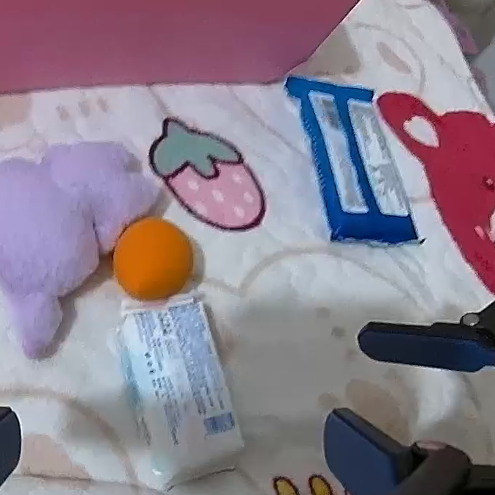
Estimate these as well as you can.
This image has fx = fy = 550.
[request] Would sliding the blue flat packet seen at (358, 161) a little leftward in the image bring it nearer to the orange egg-shaped sponge seen at (153, 258)?
A. no B. yes
[reply] B
[request] To focus on the blue flat packet seen at (358, 161) instead of the soft purple plush toy seen at (31, 224), should a photographer set the lens farther or nearer?
A. nearer B. farther
[reply] B
[request] Knock the soft purple plush toy seen at (31, 224) into the white tissue pack seen at (181, 400): which way does the white tissue pack seen at (181, 400) go on camera, right or left?
A. right B. left
[reply] A
[request] After rotating the image a quarter turn to the right, would the blue flat packet seen at (358, 161) sit below or above the white tissue pack seen at (181, 400)?
A. below B. above
[reply] A
[request] To get the orange egg-shaped sponge seen at (153, 258) centred in the shot as soon as possible, should the camera turn right or left?
A. right B. left
[reply] B
